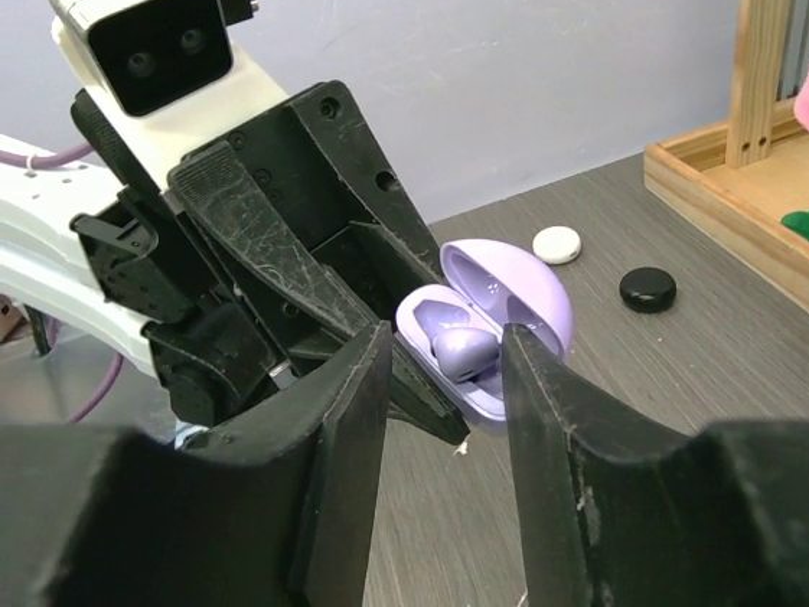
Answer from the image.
How far ahead of the fingertips, in the direction they point, is the lilac charging case at [501, 283] (inches)?
Answer:
0.4 inches
What's the z-distance of the earbud at [466, 351] from the camera (inches)?
Answer:
5.8 inches
Does aligning the hand with the lilac charging case at [501, 283] involve moving right? Return a boolean.
Answer:
True
How far apart sideways are the gripper tips and the earbud at [466, 351], and in what direction (inches)?
Answer:
Right by 0.2 inches
